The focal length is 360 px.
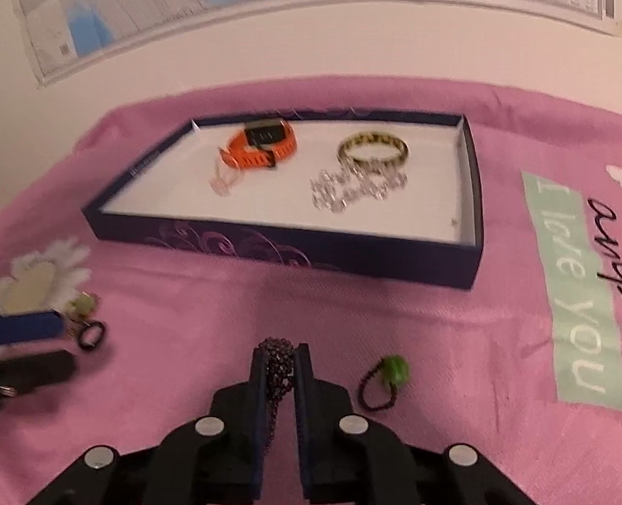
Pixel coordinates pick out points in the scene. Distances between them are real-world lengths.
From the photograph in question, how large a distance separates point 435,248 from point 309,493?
0.439 feet

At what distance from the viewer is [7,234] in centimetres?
32.0

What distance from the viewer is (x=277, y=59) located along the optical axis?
1.308 ft

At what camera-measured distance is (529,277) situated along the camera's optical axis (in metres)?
0.18

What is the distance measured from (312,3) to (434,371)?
0.39 meters

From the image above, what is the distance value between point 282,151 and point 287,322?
179mm

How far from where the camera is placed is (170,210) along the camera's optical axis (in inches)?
11.24

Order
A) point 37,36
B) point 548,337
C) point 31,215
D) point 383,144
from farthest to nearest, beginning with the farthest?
point 37,36 > point 31,215 > point 383,144 > point 548,337

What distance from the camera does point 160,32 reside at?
40.3cm

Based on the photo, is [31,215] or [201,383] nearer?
[201,383]

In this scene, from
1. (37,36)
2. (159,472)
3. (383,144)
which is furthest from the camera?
(37,36)

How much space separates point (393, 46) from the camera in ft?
1.14

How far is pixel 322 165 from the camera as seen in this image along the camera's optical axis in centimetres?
30.1

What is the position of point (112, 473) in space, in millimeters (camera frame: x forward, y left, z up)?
(55, 41, -47)

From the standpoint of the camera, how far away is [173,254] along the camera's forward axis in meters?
0.24

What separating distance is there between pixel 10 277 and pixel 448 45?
0.52 metres

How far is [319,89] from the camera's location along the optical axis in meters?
0.39

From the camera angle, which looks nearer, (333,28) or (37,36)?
(333,28)

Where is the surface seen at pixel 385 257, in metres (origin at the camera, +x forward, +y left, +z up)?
(0.185, -0.039, -0.003)

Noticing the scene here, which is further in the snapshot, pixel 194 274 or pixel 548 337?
pixel 194 274

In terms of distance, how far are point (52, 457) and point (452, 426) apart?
0.648 ft

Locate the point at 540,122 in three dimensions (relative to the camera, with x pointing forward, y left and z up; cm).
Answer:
(31.5, -25.6, 14.6)

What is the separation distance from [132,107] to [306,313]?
0.49m
